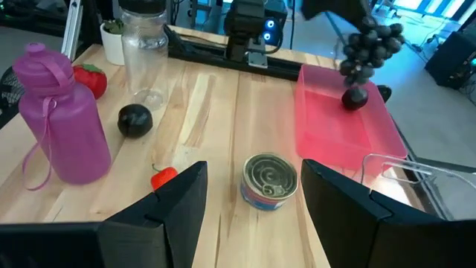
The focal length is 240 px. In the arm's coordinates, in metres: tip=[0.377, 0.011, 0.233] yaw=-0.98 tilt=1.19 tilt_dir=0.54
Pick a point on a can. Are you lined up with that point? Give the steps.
Can: pixel (271, 179)
Where the gripper would land if lowered straight down: below the image
Error right in the image ≈ 0.069 m
Error up in the image ≈ 0.150 m
Image right, in the arm's axes = (cos(yaw), sin(yaw)) = (cos(-0.98), sin(-0.98)) = (0.557, -0.830)
Image up, in the arm's axes = (-sin(yaw), cos(yaw)) = (0.830, 0.557)
Move = error right · image right + error up · image up = 0.069 · (0.557, -0.830) + 0.150 · (0.830, 0.557) = (0.163, 0.026) m
New position = tip + move = (0.377, 0.011) + (0.163, 0.026) = (0.540, 0.037) m
Distance to move = √(0.163² + 0.026²) = 0.165 m
Lined up (within 0.02 m)? 0.165 ≥ 0.02, so no
